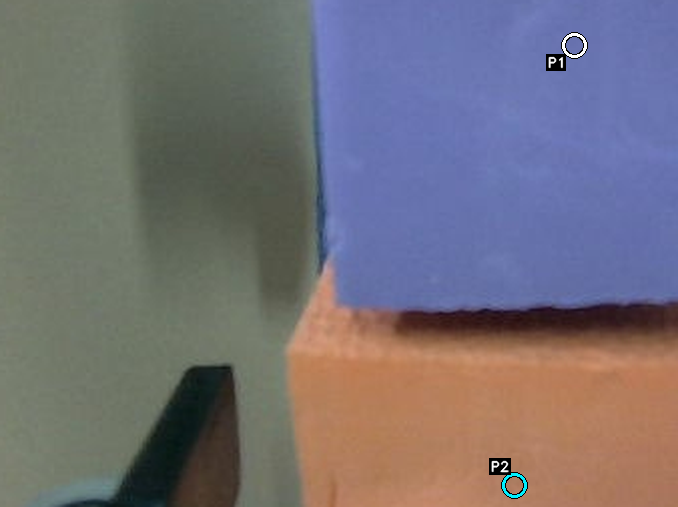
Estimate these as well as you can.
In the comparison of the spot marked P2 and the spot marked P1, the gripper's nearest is the spot marked P2.
